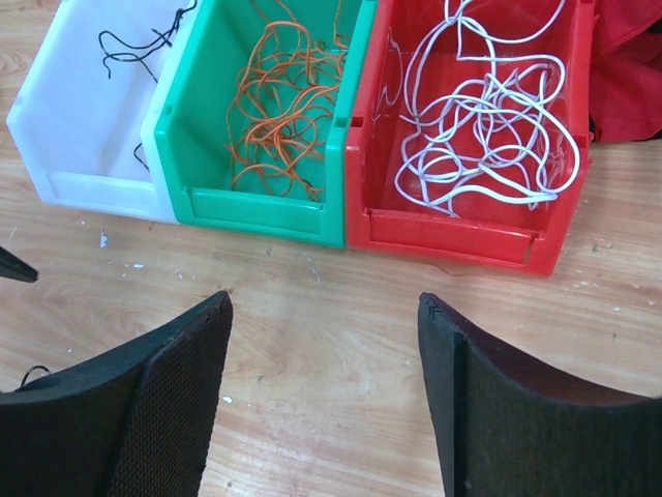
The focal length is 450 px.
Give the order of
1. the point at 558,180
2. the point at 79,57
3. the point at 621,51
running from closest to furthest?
the point at 558,180
the point at 621,51
the point at 79,57

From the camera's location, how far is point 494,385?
7.5 cm

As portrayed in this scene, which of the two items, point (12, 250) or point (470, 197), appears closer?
point (470, 197)

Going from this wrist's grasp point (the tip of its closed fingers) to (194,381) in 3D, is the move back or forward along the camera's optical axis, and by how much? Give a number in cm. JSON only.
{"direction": "back", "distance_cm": 3.7}

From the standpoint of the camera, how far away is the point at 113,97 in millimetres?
378

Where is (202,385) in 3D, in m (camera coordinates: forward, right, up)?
(0.118, -0.034, -0.036)

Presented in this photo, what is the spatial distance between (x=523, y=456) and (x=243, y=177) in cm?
30.1

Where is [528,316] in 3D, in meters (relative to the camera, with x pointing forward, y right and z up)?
(0.267, 0.120, -0.041)

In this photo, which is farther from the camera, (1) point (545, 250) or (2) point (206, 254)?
(2) point (206, 254)

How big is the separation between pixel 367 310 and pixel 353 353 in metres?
0.029

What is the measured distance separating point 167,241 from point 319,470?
7.75 inches

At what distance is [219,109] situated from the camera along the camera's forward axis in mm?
316

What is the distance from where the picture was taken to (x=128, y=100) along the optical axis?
15.36 inches

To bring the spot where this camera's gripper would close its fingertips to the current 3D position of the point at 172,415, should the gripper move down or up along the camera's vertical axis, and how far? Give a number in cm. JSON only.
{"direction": "down", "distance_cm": 1.8}

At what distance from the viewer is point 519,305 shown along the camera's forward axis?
0.885ft

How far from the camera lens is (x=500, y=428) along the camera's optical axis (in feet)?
0.239

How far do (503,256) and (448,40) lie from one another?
15.6 cm

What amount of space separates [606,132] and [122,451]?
1.025 feet

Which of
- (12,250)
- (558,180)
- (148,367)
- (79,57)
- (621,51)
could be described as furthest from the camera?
(12,250)

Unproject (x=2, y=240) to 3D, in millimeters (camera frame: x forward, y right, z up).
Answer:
(381, -278, 7)

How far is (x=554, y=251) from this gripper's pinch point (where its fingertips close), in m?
0.148

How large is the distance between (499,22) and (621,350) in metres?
0.214

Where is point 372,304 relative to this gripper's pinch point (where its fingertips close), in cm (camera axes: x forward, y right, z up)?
(14.2, 2.9, -1.8)

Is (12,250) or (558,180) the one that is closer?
(558,180)

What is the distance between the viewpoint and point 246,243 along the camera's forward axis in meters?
0.326

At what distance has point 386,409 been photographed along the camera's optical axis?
10.63 inches

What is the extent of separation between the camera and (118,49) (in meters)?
0.374
